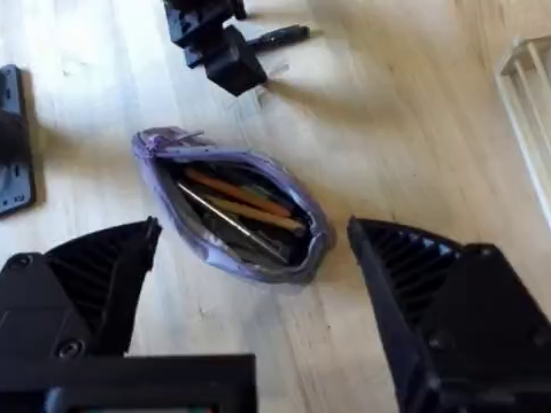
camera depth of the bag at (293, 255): 40 centimetres
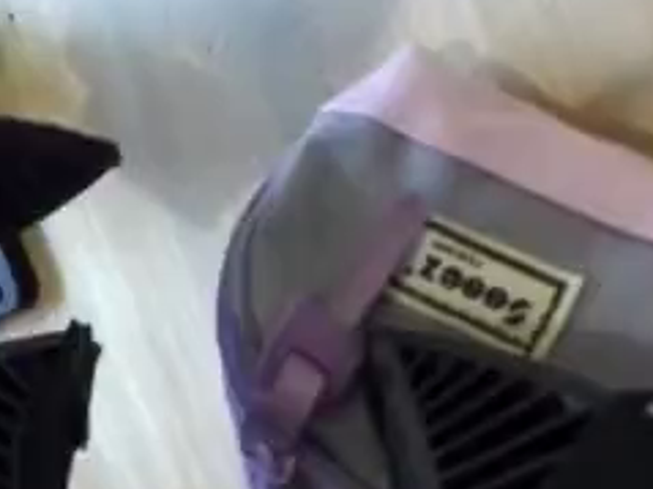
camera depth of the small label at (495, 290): 22 centimetres
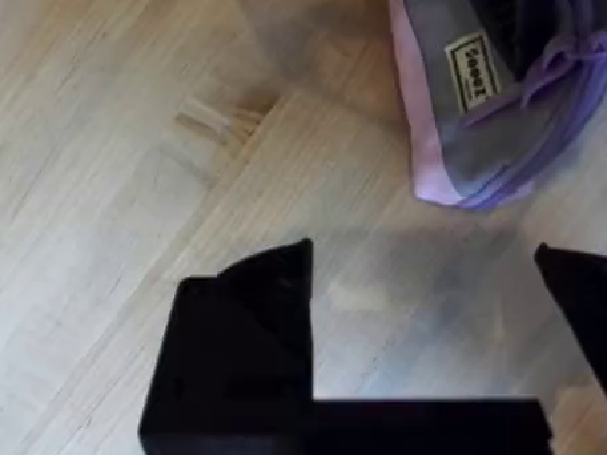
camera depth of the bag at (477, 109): 23 centimetres
